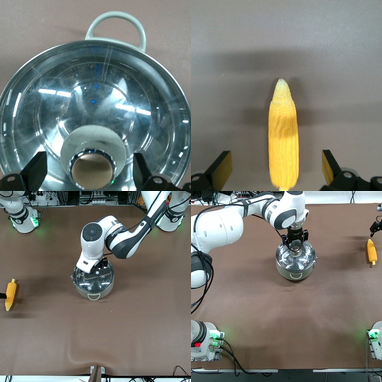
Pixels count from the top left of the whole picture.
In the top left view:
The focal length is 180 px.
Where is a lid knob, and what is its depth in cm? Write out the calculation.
Location: (90, 169)
Edges: (75, 182), (109, 160)
Span in the image = √((109 − 75)² + (182 − 160)²) = 40 px
Physical span ≈ 3.6 cm
Distance from the camera = focal length × physical span ÷ span in the image = 180 × 3.6 ÷ 40 = 16.2 cm
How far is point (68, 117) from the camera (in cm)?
22.4
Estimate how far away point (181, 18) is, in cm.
31.6
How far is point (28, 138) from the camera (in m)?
0.23
